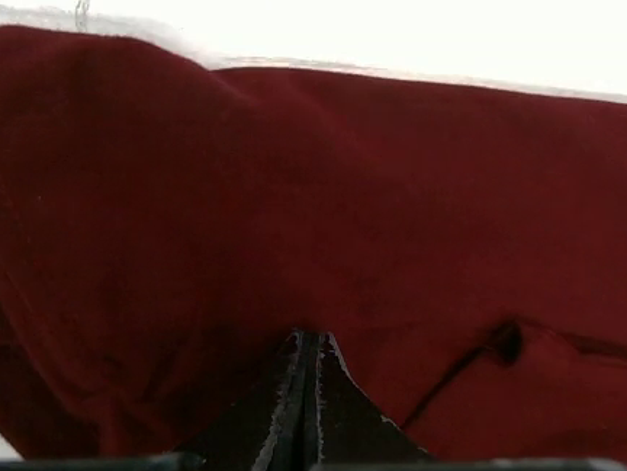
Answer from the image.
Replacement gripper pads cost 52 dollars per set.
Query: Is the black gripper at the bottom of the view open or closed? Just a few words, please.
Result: It looks closed.
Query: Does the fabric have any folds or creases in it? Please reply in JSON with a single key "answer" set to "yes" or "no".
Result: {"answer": "yes"}
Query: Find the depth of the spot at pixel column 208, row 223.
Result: About 5.3 inches
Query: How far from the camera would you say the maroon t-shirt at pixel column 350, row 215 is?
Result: About 5.7 inches
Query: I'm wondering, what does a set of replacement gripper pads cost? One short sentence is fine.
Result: A set of replacement gripper pads costs 52 dollars.
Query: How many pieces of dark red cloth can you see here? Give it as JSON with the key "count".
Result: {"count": 1}
